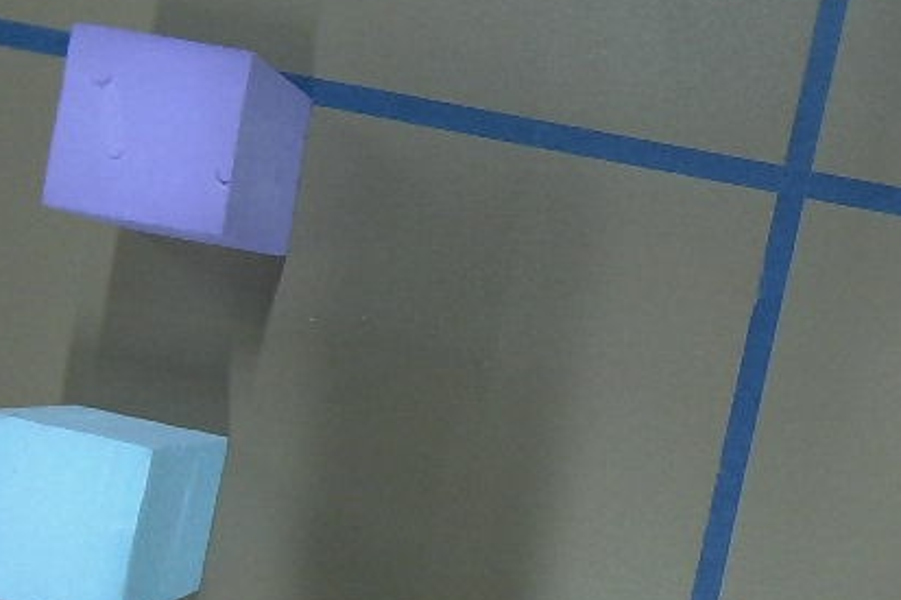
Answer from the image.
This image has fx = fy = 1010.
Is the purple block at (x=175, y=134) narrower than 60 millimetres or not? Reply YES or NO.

NO

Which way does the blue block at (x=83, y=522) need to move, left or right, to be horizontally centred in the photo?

Right

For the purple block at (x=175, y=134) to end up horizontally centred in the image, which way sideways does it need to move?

Right

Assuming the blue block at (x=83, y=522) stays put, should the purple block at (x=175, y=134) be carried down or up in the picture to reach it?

Down

